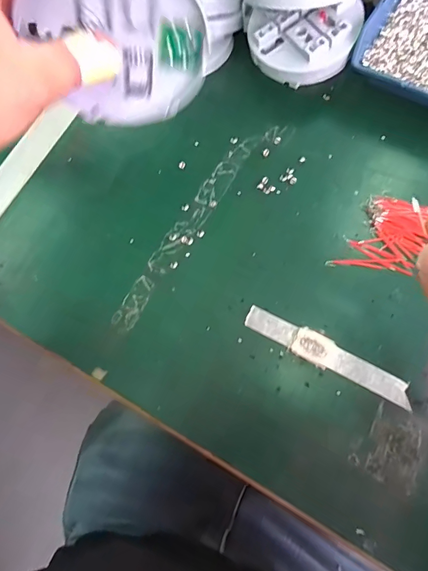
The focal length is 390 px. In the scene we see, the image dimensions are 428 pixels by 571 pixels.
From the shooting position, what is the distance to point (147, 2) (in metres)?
0.212

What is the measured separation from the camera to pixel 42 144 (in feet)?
1.334

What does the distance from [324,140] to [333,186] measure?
49 mm

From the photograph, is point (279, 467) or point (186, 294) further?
point (186, 294)

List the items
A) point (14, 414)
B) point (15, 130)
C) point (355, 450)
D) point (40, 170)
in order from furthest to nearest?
1. point (14, 414)
2. point (40, 170)
3. point (355, 450)
4. point (15, 130)

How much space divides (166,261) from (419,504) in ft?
0.898

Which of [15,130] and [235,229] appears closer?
[15,130]

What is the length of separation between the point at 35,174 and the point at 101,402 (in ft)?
1.039

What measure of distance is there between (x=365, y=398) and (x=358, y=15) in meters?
0.336

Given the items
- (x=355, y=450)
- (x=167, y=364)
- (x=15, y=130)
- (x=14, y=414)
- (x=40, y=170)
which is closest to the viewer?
(x=15, y=130)

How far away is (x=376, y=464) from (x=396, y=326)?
0.107 m

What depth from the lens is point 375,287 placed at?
32.6 cm

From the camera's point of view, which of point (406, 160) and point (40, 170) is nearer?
point (406, 160)

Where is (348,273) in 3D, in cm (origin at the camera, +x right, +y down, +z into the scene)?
(11.6, -1.1, 33.5)

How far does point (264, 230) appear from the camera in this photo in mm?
355

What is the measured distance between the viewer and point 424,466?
28.7cm

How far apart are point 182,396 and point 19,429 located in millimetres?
299

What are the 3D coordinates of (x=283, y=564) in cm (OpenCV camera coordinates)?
(7.0, 28.1, 40.0)

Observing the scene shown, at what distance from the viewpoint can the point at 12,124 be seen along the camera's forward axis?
0.648ft

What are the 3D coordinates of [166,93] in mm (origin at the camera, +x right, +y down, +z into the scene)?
(-32, -129, 258)

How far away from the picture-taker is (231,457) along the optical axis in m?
0.309

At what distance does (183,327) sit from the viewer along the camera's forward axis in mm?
339

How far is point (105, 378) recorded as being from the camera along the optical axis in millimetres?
336
